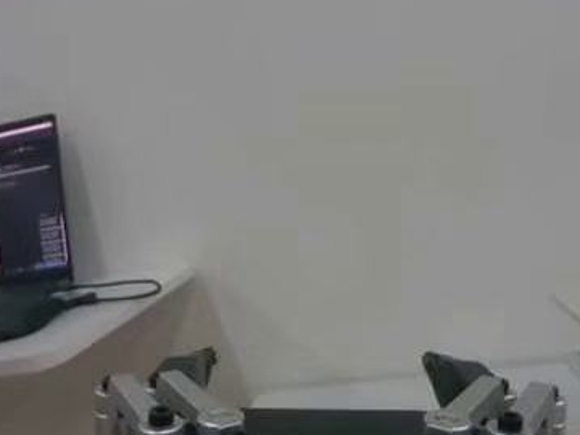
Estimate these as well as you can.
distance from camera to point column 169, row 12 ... 31.0in
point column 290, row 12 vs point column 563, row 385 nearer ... point column 563, row 385
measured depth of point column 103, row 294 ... 26.8in
